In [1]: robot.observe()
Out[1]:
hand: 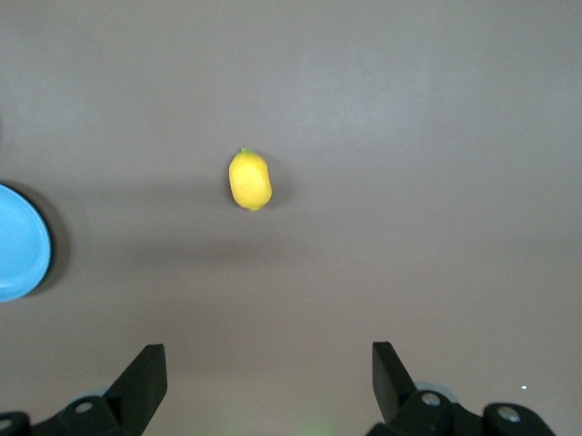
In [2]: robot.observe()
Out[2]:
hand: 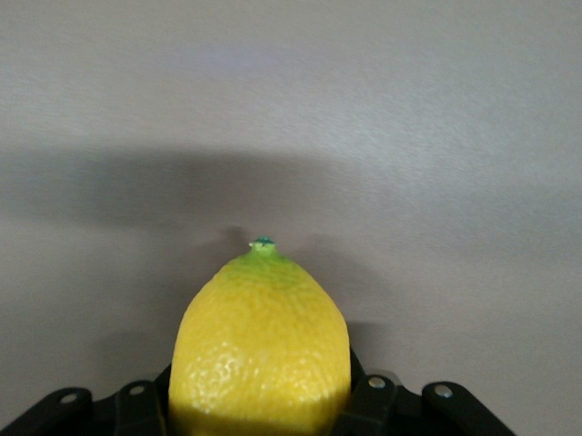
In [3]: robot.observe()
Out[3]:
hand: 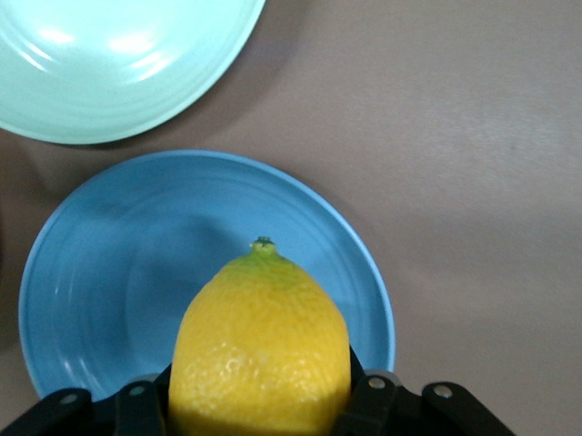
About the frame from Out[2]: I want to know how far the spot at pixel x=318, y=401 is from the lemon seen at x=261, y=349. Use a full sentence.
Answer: Going straight from the spot at pixel x=318, y=401 to the lemon seen at x=261, y=349 covers 2.2 cm.
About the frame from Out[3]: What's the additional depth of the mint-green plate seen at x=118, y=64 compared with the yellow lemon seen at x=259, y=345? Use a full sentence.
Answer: Depth-wise, the mint-green plate seen at x=118, y=64 exceeds the yellow lemon seen at x=259, y=345 by 8.0 cm.
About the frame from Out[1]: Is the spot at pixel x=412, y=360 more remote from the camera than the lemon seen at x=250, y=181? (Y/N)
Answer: Y.
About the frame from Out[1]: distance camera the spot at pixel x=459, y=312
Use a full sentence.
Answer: The depth at the spot at pixel x=459, y=312 is 60.2 cm.
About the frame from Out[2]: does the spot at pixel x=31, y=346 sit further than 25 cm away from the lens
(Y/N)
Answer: N.
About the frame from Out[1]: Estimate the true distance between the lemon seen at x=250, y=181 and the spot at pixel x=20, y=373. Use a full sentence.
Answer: From the lemon seen at x=250, y=181 to the spot at pixel x=20, y=373 it is 54.9 cm.
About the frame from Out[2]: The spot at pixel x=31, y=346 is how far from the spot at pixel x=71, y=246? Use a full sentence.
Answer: The real-world distance between the spot at pixel x=71, y=246 and the spot at pixel x=31, y=346 is approximately 5.2 cm.
